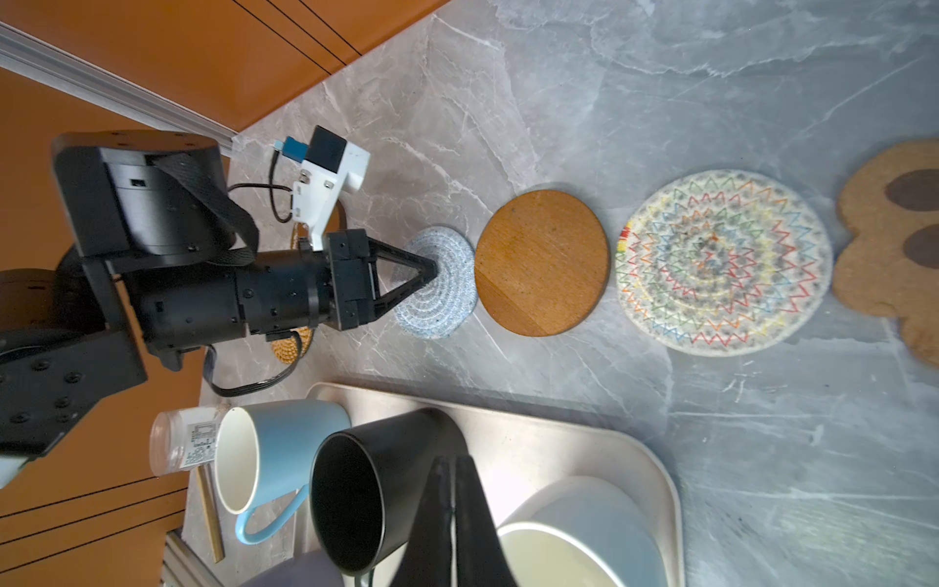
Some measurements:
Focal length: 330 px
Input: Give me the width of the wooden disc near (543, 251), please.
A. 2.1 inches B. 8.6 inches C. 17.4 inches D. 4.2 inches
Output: D.
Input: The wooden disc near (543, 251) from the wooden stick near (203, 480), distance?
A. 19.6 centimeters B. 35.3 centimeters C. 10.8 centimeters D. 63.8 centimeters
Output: D.
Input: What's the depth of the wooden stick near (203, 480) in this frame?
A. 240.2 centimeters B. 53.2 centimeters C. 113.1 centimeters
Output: B.
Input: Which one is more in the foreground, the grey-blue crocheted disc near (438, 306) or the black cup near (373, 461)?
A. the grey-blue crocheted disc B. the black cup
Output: B.
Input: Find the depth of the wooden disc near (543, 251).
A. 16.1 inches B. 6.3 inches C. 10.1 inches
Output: C.
